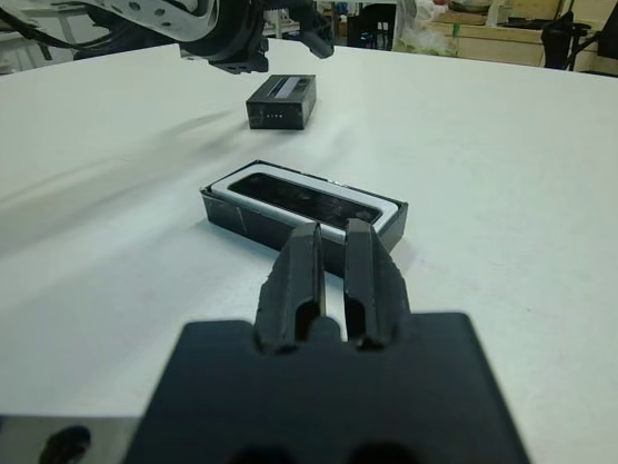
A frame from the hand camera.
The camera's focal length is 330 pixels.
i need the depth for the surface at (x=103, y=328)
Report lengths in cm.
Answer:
14.3 cm.
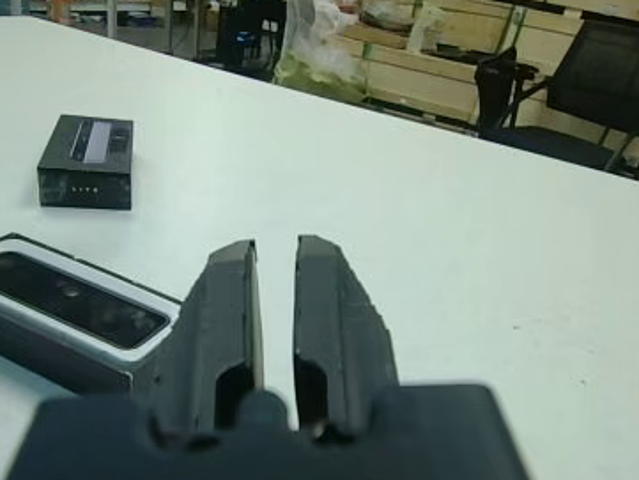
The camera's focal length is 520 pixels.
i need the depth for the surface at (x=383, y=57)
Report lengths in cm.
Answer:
261.9 cm.
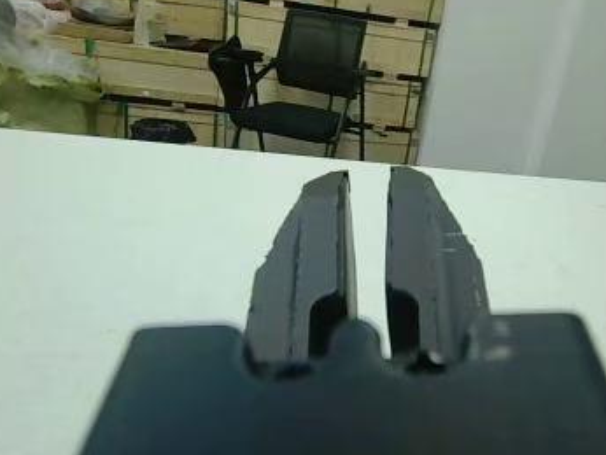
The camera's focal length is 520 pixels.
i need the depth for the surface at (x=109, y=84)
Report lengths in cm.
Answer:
253.8 cm.
